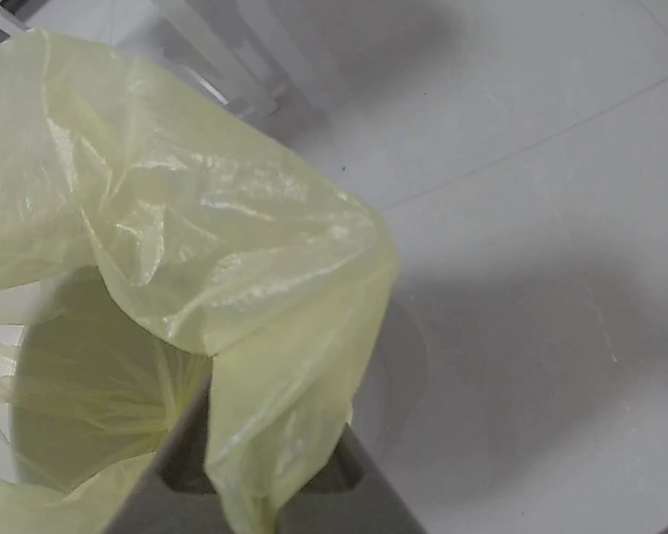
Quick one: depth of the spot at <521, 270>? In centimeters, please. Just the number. 34.9
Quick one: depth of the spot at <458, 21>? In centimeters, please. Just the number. 38.9
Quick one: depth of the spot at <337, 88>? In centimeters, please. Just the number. 42.6
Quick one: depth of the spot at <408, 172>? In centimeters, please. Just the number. 39.0
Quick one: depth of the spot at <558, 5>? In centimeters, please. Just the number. 35.3
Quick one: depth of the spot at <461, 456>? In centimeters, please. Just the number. 34.5
